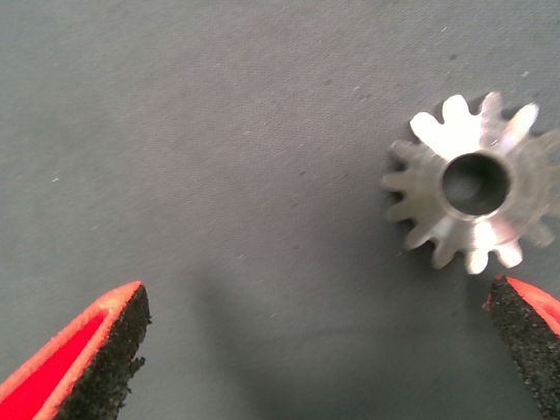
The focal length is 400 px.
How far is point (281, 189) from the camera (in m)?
0.13
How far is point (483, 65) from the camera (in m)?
0.11
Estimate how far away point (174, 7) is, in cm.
12.7
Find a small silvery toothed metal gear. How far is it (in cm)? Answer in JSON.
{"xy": [475, 185], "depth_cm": 11.0}
